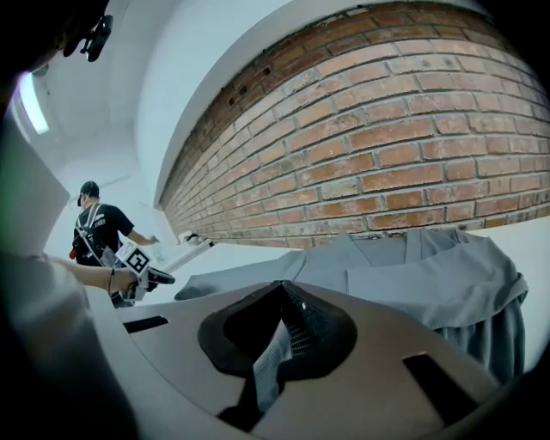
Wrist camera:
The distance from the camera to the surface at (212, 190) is 27.4 in.
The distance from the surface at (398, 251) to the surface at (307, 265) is 8.8 in.
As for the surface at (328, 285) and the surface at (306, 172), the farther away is the surface at (306, 172).
